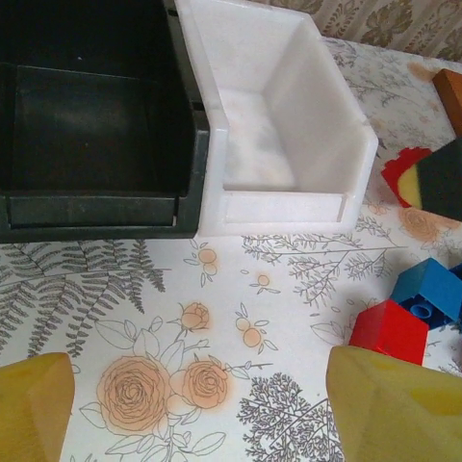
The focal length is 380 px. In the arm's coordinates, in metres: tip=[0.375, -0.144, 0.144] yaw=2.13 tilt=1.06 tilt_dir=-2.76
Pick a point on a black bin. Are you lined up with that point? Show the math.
Black bin: at (84, 115)
Where the gripper would land if it went straight down: (128, 425)
Offset right in the image: about -0.054 m
Offset up in the image: about 0.208 m
Image right, in the arm's axes = (cos(yaw), sin(yaw)) = (cos(2.13), sin(2.13)) = (-0.531, 0.848)
Image up, in the arm's axes = (-sin(yaw), cos(yaw)) = (-0.848, -0.531)
Move = offset right * image right + offset up * image up = -0.054 * (-0.531, 0.848) + 0.208 * (-0.848, -0.531) = (-0.148, -0.156) m
New position = tip + move = (0.375, -0.144) + (-0.148, -0.156) = (0.227, -0.300) m
Distance to move = sqrt((-0.148)^2 + (-0.156)^2) = 0.215 m
Lined up (within 0.02 m)? 0.215 >= 0.02, so no
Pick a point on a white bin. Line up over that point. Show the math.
White bin: at (286, 125)
Where the gripper would land if it went straight down: (128, 425)
Offset right in the image: about 0.120 m
Offset up in the image: about 0.246 m
Image right, in the arm's axes = (cos(yaw), sin(yaw)) = (cos(2.13), sin(2.13)) = (-0.531, 0.848)
Image up, in the arm's axes = (-sin(yaw), cos(yaw)) = (-0.848, -0.531)
Move = offset right * image right + offset up * image up = 0.120 * (-0.531, 0.848) + 0.246 * (-0.848, -0.531) = (-0.272, -0.029) m
New position = tip + move = (0.375, -0.144) + (-0.272, -0.029) = (0.103, -0.173) m
Distance to move = sqrt((-0.272)^2 + (-0.029)^2) = 0.274 m
Already lined up (within 0.02 m)? 0.274 >= 0.02, so no
